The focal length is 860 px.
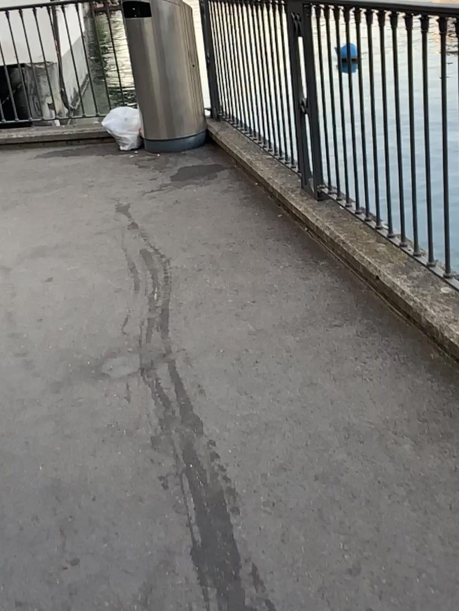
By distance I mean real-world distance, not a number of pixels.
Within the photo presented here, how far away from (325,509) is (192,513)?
0.35 metres

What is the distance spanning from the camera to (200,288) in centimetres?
369

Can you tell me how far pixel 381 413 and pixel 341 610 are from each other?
81 cm

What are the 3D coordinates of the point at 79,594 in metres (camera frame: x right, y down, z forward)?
(-0.35, 0.67, 2.08)

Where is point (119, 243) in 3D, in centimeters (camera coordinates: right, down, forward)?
(-56, -31, 437)

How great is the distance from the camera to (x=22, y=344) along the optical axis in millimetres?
3379

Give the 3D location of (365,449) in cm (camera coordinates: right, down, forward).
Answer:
(39, 41, 247)

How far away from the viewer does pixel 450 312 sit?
300 cm

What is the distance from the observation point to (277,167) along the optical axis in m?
4.81

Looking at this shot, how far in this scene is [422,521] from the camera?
2.15m

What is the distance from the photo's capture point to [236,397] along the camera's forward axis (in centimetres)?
282

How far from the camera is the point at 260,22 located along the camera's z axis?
4.61 metres

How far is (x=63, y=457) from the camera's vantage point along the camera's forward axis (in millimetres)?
2615

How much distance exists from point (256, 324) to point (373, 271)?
566mm

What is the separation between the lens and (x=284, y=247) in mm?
4087
